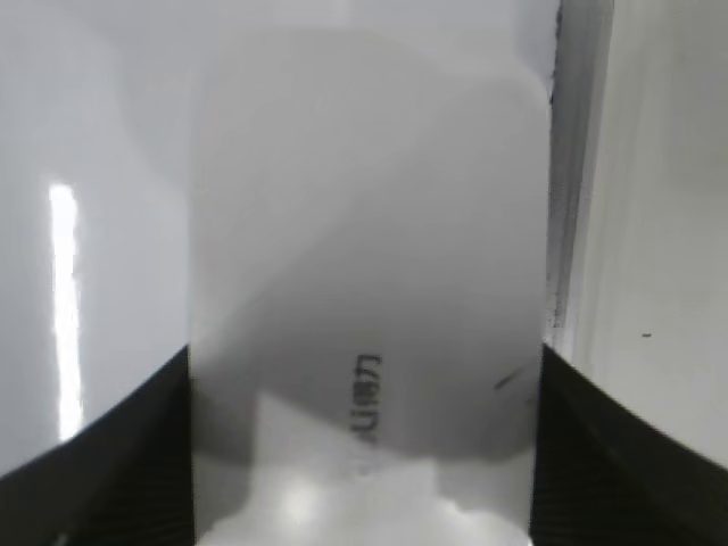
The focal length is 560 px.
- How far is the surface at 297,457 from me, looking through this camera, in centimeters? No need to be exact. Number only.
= 10
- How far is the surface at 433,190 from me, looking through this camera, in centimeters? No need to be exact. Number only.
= 10
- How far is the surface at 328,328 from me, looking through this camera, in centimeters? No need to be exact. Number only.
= 10
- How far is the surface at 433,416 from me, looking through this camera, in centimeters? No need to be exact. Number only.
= 10
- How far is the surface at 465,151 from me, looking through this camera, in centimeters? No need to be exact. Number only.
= 10
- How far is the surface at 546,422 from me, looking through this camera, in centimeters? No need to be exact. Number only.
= 10
